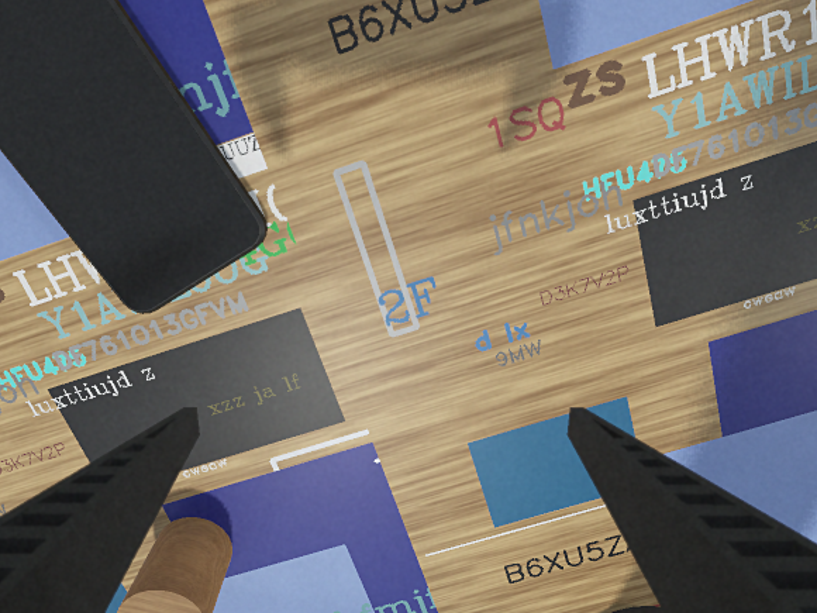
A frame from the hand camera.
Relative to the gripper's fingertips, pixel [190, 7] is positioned 7.4 centimeters to the left, 11.4 centimeters up and 10.5 centimeters forward.
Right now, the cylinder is 17.5 centimeters from the gripper tips.
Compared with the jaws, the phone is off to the left.
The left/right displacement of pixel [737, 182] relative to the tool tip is 15.4 centimeters to the right.
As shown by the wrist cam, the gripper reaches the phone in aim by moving up.
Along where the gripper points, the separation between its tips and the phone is 9.7 centimeters.
